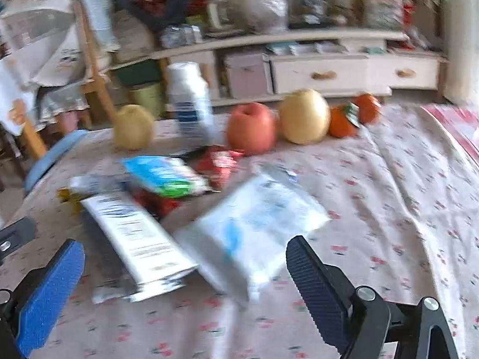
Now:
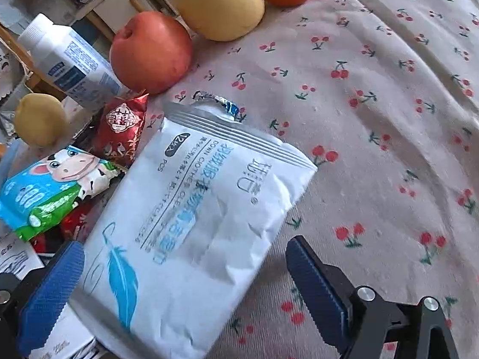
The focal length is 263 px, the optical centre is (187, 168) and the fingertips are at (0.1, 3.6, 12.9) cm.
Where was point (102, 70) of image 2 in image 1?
[210, 122]
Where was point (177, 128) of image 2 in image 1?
[268, 177]
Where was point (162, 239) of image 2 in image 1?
[257, 221]
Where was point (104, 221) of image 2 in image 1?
[226, 203]
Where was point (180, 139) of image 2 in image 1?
[270, 182]
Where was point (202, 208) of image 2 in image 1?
[279, 214]
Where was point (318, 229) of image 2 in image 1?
[322, 244]
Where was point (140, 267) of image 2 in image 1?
[244, 230]
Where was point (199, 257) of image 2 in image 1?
[272, 234]
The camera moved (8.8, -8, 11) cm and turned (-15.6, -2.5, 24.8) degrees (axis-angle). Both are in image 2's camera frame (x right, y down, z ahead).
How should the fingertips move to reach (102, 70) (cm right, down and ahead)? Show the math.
In image 1: (210, 122)
Lens distortion: too large to triangulate
Depth ≈ 26.8 cm
Right of the camera ≈ -9.4 cm
Down from the camera ≈ -10.9 cm
From the fingertips = (right, down, depth) - fingertips = (-9.4, -10.9, 26.8) - (0.1, 3.6, 12.9) = (-9.5, -14.5, 13.9) cm
Between the fingers? no
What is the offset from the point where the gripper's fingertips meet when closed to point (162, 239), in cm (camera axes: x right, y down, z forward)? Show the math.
In image 1: (257, 221)
Lens distortion: small
Without the rotation = (257, 221) rotated by (15.6, 2.5, -24.8) degrees = (270, 114)
Shift in y = 114 - 239 = -125 px
Pixels from centre = 114 - 168 = -54 px
Depth = (focal length * move down - pixels from centre * move ahead) / shift = (263 * (-8) - (-54) * 11) / (-125) = (-2104 - (-594)) / (-125) = -1510 / (-125) = 12.1 cm
Right of the camera = (x - centre x) * depth / focal length = (162 - 187) * 12.1 / 263 = -1.2 cm
Down from the camera = (y - centre y) * depth / focal length = (239 - 168) * 12.1 / 263 = 3.3 cm
From the fingertips = (right, down, depth) - fingertips = (-1.2, 3.3, 12.1) - (0.1, 3.6, 12.9) = (-1.3, -0.3, -0.8) cm
Between the fingers? yes
